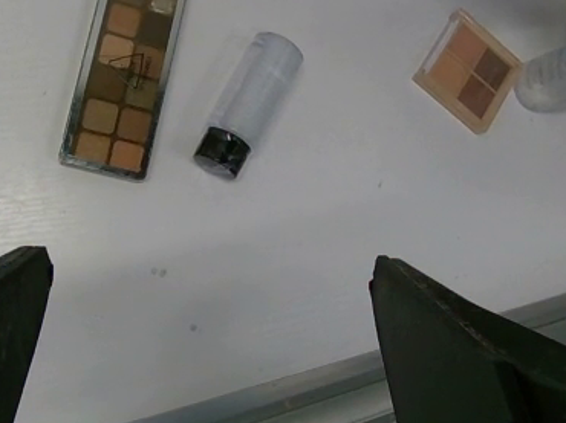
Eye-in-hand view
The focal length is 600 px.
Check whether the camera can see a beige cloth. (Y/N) N
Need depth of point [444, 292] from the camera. Its depth is about 4.6 in.
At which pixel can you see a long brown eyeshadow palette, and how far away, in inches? [124, 71], 14.0 in
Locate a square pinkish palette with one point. [467, 71]
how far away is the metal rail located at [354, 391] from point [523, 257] It comes to 6.6 in.
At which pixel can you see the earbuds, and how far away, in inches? The camera can't see the earbuds from here.
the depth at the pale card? I don't see a pale card.
